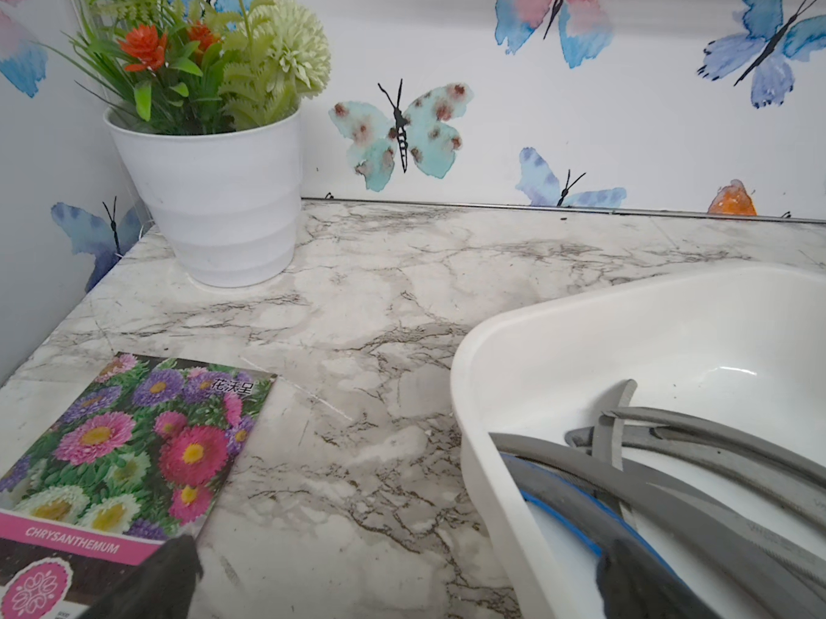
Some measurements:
**Question:** Please say if the white tray located at 765,350 is on the left or right of the tool.
**Answer:** right

**Question:** How far ahead of the fingertips, along the gripper's axis, is the white tray located at 765,350 (inches)? Just the number.
**Answer:** 6.3

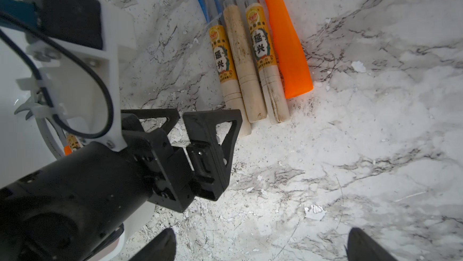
**Question:** Please say if the orange-handled sickle located at 293,65 is on the left or right of the tool.
**Answer:** right

**Question:** How far ahead of the fingertips, along the gripper's axis, is the orange-handled sickle located at 293,65 (inches)? Just the number.
**Answer:** 5.7

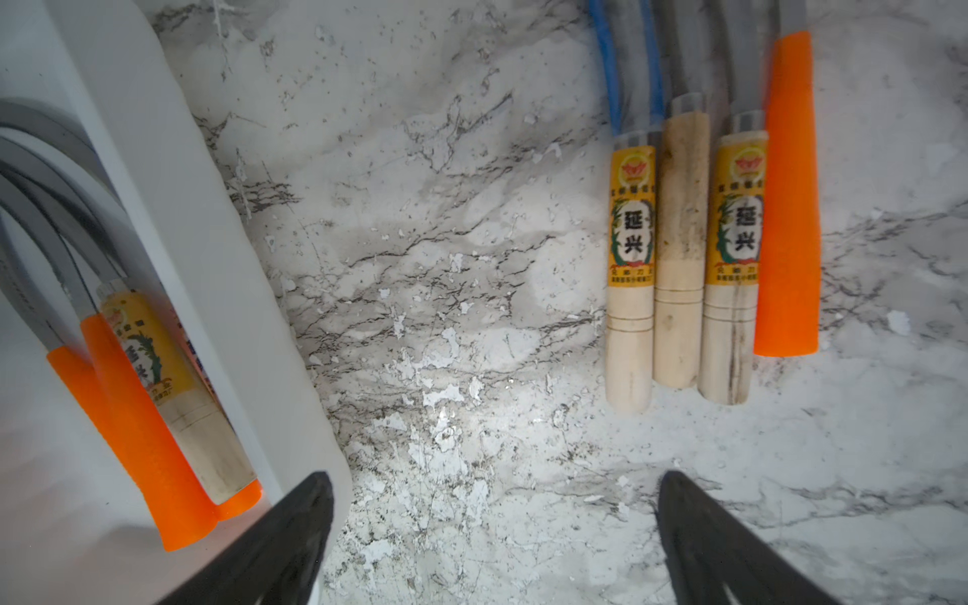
**Question:** Please say if the yellow label located at 633,162 is on the left or right of the tool.
**Answer:** right

**Question:** How far ahead of the fingertips, along the gripper's axis, is the yellow label located at 633,162 (inches)? Just the number.
**Answer:** 4.4

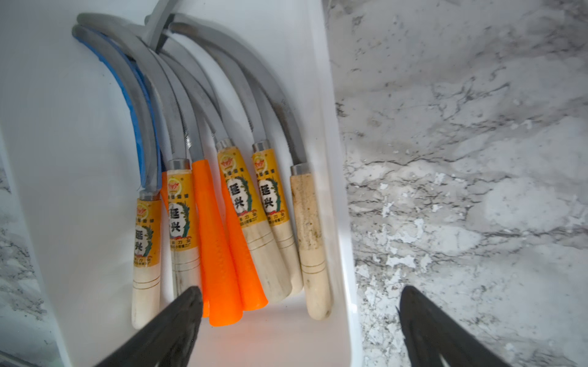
**Question:** Please say if the orange-handled sickle located at 221,286 is on the left or right of the tool.
**Answer:** left

**Question:** How far ahead of the fingertips, along the gripper's axis, is the orange-handled sickle located at 221,286 (inches)? Just the number.
**Answer:** 2.6

